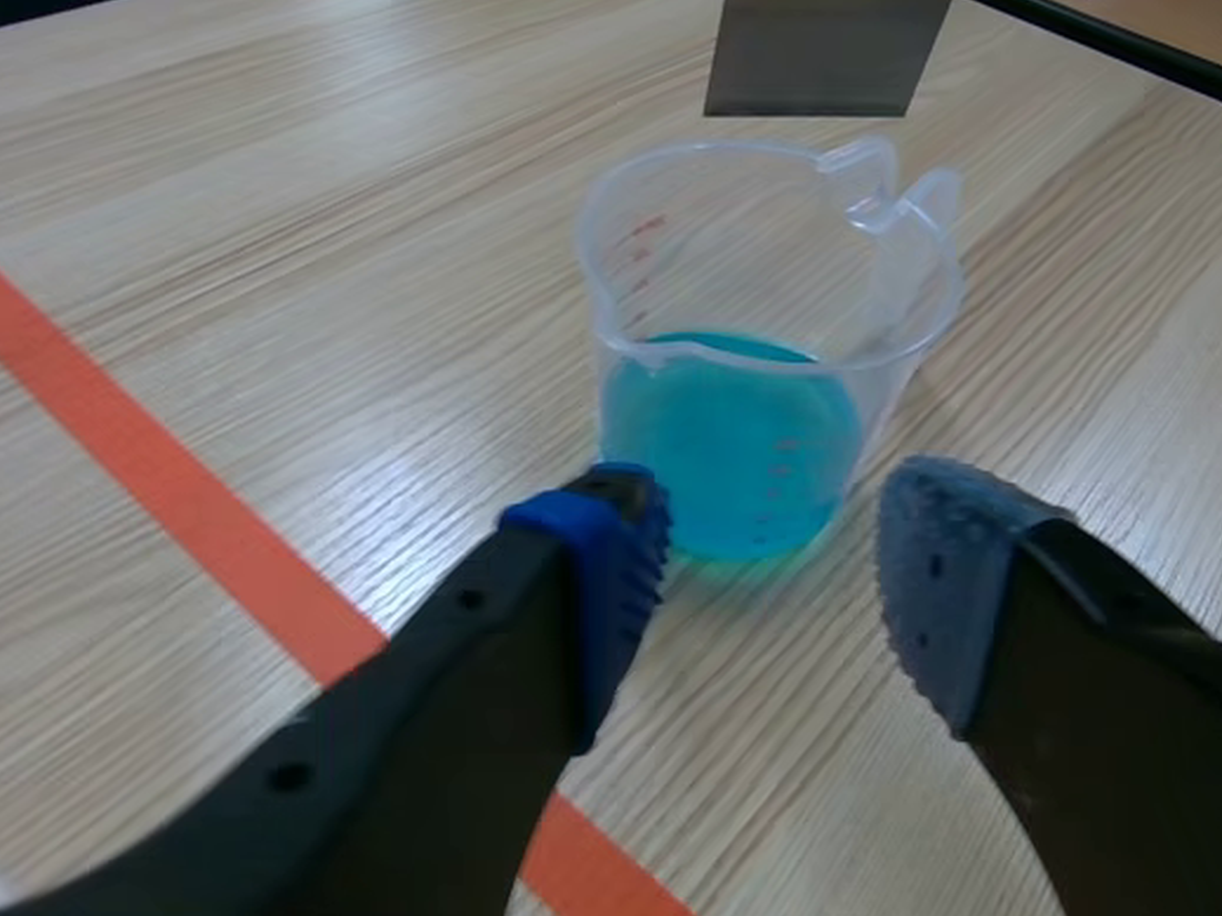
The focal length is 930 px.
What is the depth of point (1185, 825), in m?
0.09
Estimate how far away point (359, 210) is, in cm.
35.5
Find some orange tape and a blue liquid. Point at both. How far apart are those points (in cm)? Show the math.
Orange tape: at (589, 881), depth ≈ 20.3 cm
Blue liquid: at (752, 450), depth ≈ 22.9 cm
Gap in the image plane ≈ 10.2 cm
Depth gap = 22.9 - 20.3 = 2.6 cm
Straight-line distance = √(gap in the image plane² + depth gap²) = √(10.2² + 2.6²) = 10.5 cm
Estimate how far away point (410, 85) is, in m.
0.42
